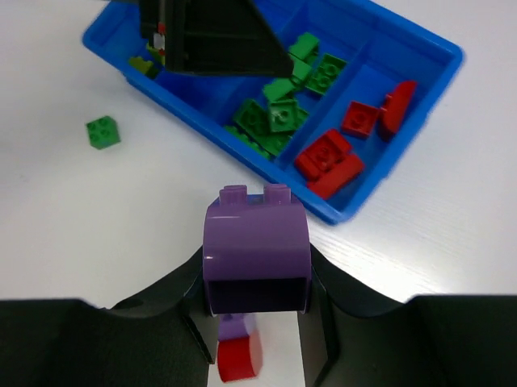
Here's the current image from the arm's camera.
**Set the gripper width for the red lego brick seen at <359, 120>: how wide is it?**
32 millimeters

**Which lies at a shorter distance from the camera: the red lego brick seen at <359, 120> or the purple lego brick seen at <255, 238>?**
the purple lego brick

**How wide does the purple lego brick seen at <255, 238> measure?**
34 millimeters

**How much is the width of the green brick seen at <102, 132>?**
35 millimeters

